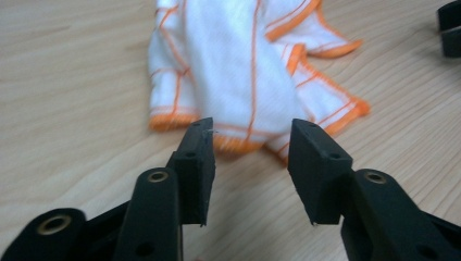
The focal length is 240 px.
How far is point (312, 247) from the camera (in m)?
0.118
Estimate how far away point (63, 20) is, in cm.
21.7
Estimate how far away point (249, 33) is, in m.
0.133
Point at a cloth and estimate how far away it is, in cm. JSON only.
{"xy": [234, 74], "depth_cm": 12.6}
